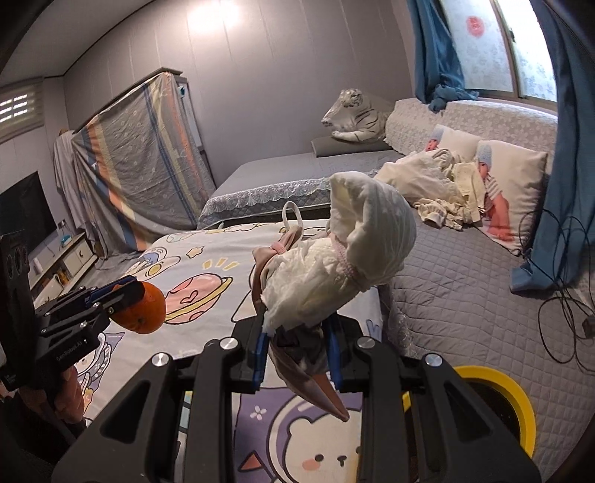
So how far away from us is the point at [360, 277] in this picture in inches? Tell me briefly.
Around 3.3 in.
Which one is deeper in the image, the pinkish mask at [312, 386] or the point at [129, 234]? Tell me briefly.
The point at [129, 234] is the more distant one.
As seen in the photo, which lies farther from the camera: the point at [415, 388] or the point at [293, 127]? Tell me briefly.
The point at [293, 127] is deeper.
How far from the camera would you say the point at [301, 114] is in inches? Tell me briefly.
Estimated at 78.1 in.
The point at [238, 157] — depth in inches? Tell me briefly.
Its depth is about 87.2 in.
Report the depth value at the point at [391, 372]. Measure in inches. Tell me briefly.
I'd estimate 2.4 in.
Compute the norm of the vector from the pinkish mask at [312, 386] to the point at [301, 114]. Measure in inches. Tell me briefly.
Straight line: 90.4 in.
